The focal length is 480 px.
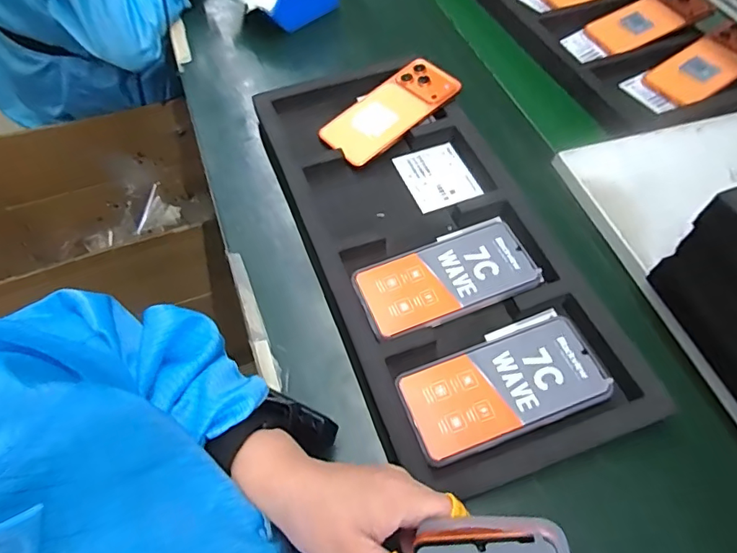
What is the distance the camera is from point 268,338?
0.452m

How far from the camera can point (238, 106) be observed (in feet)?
2.039

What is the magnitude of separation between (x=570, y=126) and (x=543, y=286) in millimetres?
323

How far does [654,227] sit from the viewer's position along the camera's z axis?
1.693 ft

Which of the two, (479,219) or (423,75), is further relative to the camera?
(423,75)

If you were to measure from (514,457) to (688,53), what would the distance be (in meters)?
0.604

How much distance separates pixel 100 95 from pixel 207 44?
32.4cm

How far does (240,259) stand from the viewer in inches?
19.45

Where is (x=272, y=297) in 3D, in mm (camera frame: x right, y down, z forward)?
(-95, 21, 473)

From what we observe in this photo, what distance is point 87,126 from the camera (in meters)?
0.946

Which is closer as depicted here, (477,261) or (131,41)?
(477,261)

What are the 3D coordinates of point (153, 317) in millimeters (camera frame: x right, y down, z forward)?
(-154, 29, 340)

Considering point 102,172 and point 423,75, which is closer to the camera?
point 423,75

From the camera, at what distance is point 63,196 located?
106.1 cm

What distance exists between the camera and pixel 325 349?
0.441 metres

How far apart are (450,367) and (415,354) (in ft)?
0.101

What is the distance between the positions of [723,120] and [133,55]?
0.754m

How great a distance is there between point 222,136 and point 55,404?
1.487 feet

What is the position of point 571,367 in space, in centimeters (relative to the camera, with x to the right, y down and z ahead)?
(16.8, 7.6, 41.0)

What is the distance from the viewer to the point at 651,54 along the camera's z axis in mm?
666

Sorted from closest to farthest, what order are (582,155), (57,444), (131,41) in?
(57,444) < (582,155) < (131,41)

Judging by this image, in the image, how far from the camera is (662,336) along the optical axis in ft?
1.486

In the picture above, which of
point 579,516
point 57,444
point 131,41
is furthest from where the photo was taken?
point 131,41
